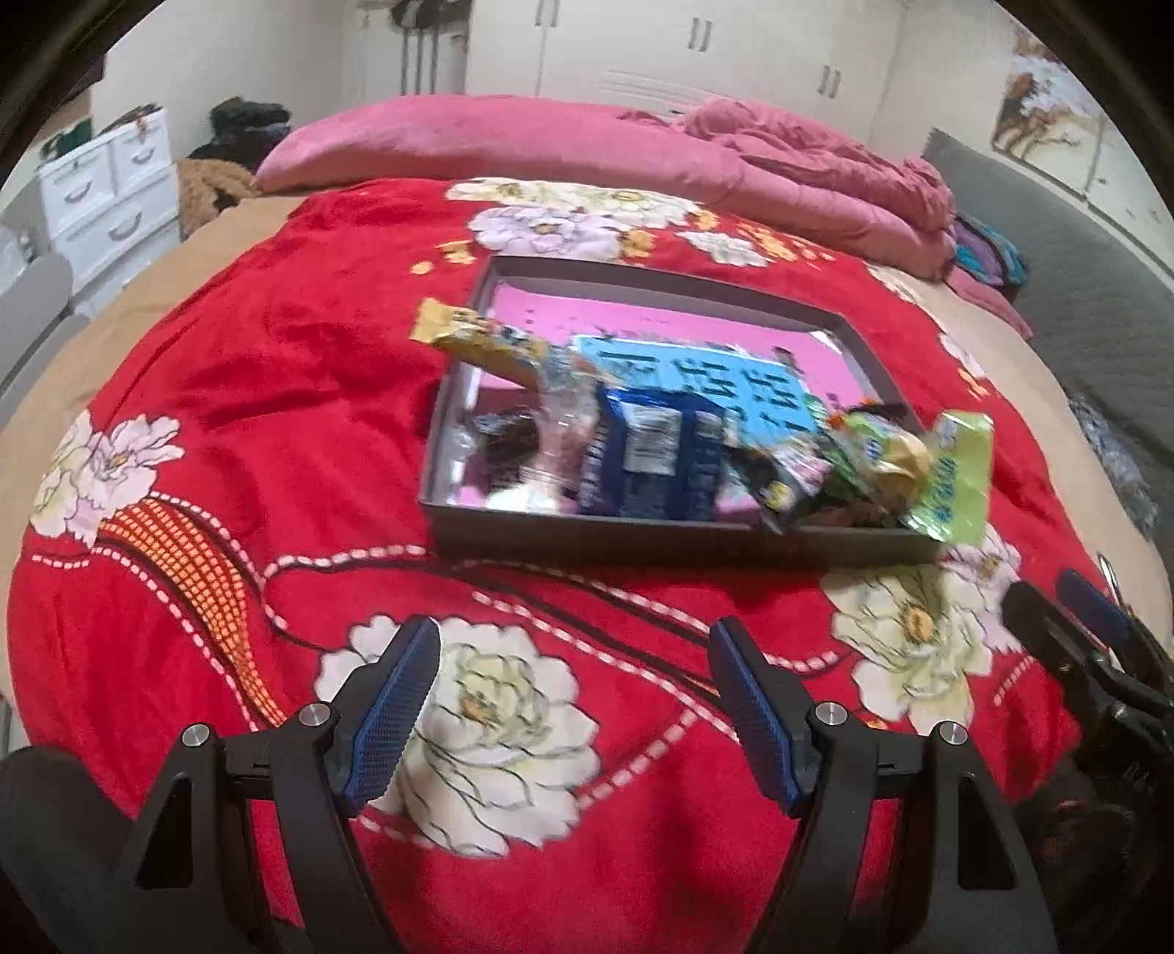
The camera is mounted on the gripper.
[request] To move the blue packet at (654, 459) onto the spot of the green packet at (952, 508) by the shortest path, which way does it go in the image, right or left?
[reply] right
[request] If the blue packet at (654, 459)'s image x-coordinate (increasing rightward) were mistakenly reported using the green packet at (952, 508)'s, would the value be too large or too small?
[reply] too large
